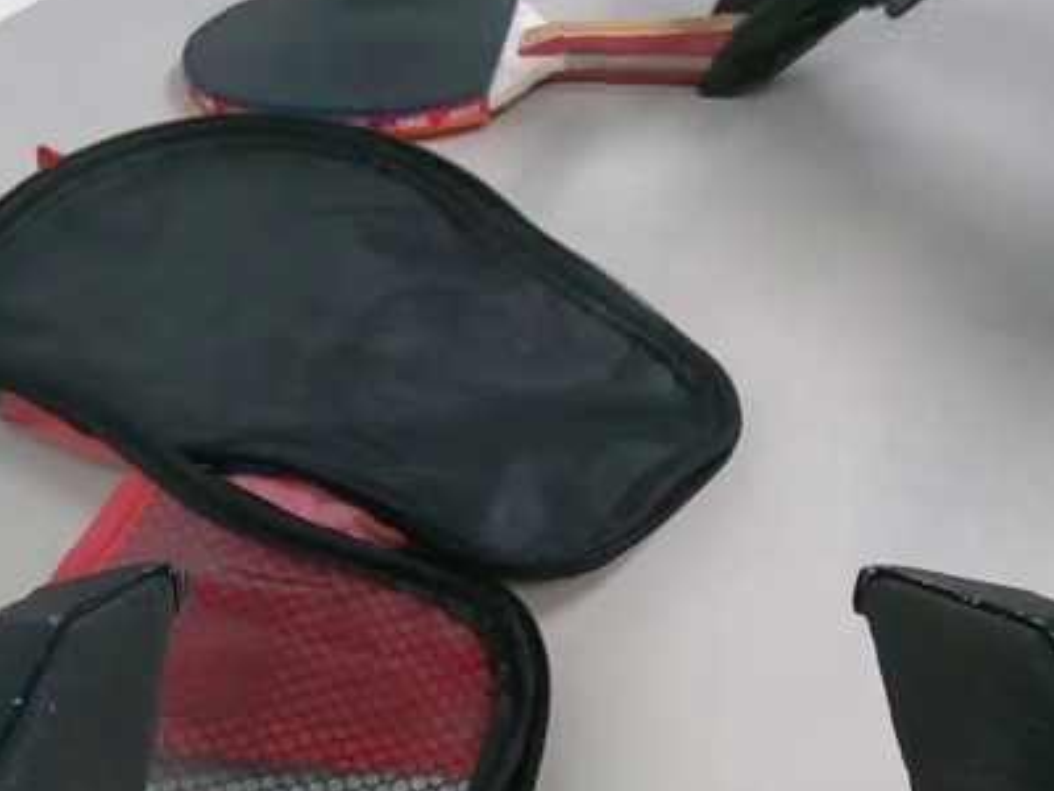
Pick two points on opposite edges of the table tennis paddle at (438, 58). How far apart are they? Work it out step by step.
Actual span ≈ 21.9 cm
Edges: (189, 43), (702, 75)
Apparent span = √((702 − 189)² + (75 − 43)²) = 514 px
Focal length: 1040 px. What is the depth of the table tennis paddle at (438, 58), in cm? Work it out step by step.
Distance = focal length × actual span ÷ apparent span = 1040 × 21.9 ÷ 514 = 44.3 cm
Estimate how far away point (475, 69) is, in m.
0.412
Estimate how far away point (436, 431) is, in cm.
26.1
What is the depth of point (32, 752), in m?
0.067
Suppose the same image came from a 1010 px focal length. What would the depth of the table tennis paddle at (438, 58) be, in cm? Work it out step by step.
Distance = focal length × actual span ÷ apparent span = 1010 × 21.9 ÷ 514 = 43.0 cm
